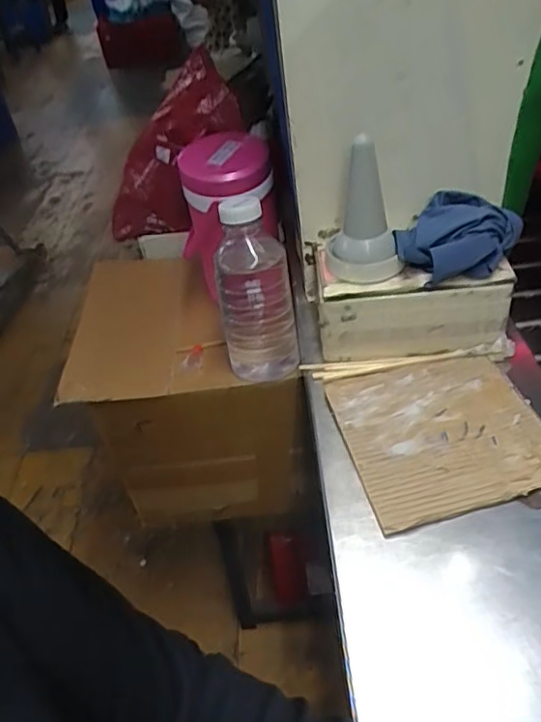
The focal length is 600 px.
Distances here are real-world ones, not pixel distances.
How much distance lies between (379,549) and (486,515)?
0.094 meters

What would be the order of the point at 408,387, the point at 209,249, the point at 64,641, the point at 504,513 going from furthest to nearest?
the point at 209,249 → the point at 408,387 → the point at 504,513 → the point at 64,641

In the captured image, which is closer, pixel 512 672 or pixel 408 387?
pixel 512 672

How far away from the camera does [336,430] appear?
0.581 metres

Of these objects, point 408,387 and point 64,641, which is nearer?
point 64,641

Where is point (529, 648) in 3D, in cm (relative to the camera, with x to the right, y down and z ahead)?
(17.7, 19.6, 40.5)

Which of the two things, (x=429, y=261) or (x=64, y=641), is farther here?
(x=429, y=261)

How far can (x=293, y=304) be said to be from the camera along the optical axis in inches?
30.03

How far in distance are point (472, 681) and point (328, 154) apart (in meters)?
0.532

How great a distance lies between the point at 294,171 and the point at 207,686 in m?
0.493

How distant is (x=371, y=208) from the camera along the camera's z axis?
25.63 inches

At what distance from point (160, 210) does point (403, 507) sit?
2.208ft

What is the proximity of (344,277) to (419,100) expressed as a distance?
0.710 feet

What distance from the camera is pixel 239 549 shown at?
130.0 centimetres

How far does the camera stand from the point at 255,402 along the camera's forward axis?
0.779 meters

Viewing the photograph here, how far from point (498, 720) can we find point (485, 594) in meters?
0.082

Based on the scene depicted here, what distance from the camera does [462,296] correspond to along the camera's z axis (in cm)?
60.0

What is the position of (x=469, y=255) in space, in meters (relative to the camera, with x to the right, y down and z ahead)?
(0.193, -0.102, 0.579)

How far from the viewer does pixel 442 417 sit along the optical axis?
567mm

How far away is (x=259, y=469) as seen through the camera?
888 millimetres

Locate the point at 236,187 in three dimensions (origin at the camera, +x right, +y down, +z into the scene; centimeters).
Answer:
(-4.3, -21.6, 74.7)

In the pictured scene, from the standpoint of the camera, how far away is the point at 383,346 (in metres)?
0.638

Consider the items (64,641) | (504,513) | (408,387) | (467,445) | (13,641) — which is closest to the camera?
(13,641)
